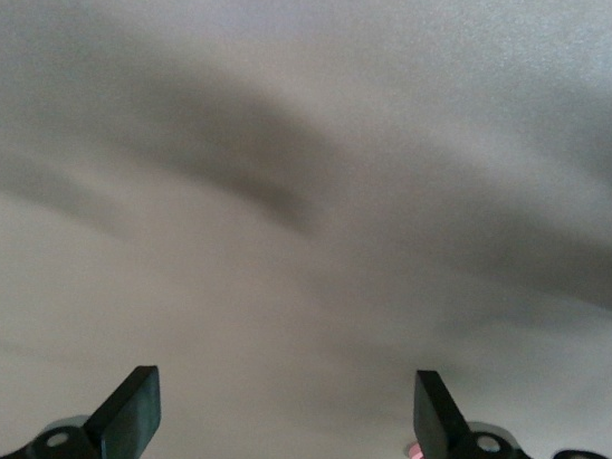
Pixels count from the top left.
From where the picture was taken, the spot at pixel (64,108) is about 0.179 metres away.
Relative to the camera, the spot at pixel (589,222) sits at a depth of 0.218 metres.
Along the camera's viewing axis, the spot at pixel (575,239) is 0.225 metres out.
The estimated depth of the spot at pixel (516,453) from the camera is 0.101 metres.
The camera sees the spot at pixel (207,227) at a depth of 0.215 metres.
From the viewpoint of this photo, the spot at pixel (87,439) is 0.107 metres away.
distance from the spot at pixel (589,222) to the spot at pixel (87,439) is roughly 0.235 metres
